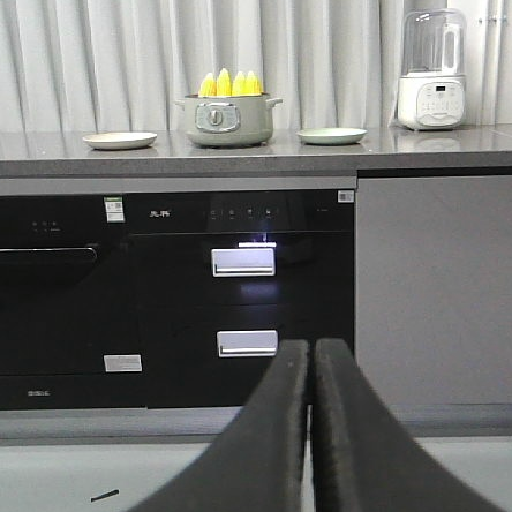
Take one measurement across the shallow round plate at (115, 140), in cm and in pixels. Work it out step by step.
Real span ≈ 17.8 cm
Endpoints: (86, 142), (155, 139)
Span in the image = √((155 - 86)² + (142 - 139)²) = 69 px
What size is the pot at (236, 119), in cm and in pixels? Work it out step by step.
Real span ≈ 22.8 cm
Endpoints: (186, 121), (271, 119)
Span in the image = √((271 - 186)² + (121 - 119)²) = 85 px
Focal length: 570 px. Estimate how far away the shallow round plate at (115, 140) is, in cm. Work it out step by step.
Distance from the camera = focal length · real span / span in the image = 570 · 17.8 / 69 = 147.0 cm
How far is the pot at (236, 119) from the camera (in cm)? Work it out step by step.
Distance from the camera = focal length · real span / span in the image = 570 · 22.8 / 85 = 152.9 cm
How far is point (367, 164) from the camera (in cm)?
140.3
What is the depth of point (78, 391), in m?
1.610
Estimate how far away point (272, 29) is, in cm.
191.8
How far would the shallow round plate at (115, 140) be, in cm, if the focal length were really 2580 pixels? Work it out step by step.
Distance from the camera = focal length · real span / span in the image = 2580 · 17.8 / 69 = 665.6 cm
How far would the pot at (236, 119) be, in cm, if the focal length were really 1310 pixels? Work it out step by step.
Distance from the camera = focal length · real span / span in the image = 1310 · 22.8 / 85 = 351.4 cm
